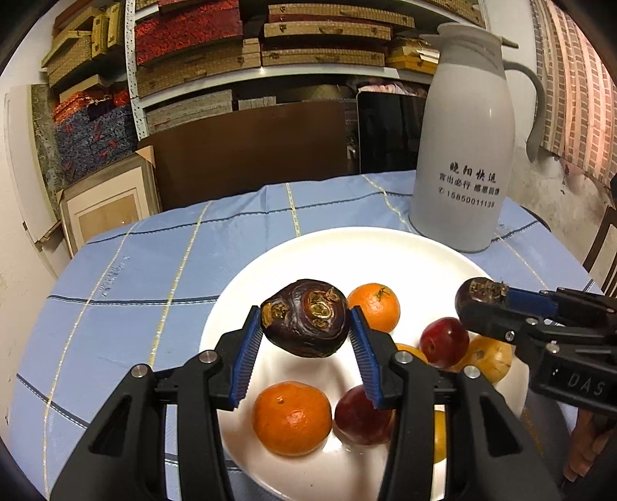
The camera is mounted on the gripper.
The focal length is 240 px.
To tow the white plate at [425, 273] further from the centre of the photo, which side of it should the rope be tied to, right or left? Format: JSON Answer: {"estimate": "right"}
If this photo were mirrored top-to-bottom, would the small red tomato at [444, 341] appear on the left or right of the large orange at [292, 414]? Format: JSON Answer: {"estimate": "right"}
